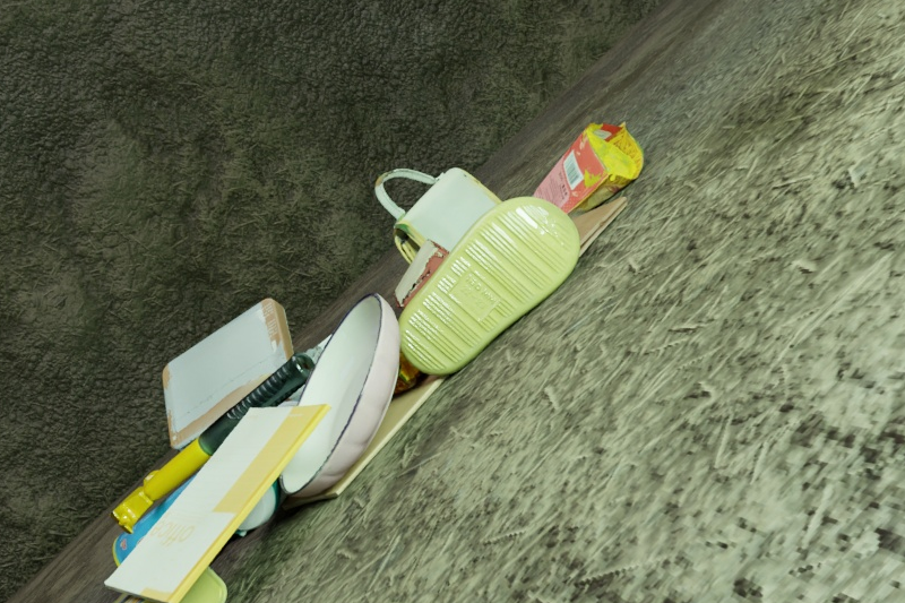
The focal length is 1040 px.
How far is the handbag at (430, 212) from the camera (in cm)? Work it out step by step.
Edges: (378, 200), (501, 200)
Physical size ≈ 16.6 cm
Size in pixels = 501 - 378 = 123 px
Distance = focal length · physical size / size in pixels = 1040 · 16.6 / 123 = 140.4 cm
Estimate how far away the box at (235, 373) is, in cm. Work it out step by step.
Edges: (165, 415), (285, 313)
Physical size ≈ 18.6 cm
Size in pixels = √((285 - 165)² + (415 - 313)²) = 157 px
Distance = focal length · physical size / size in pixels = 1040 · 18.6 / 157 = 123.2 cm
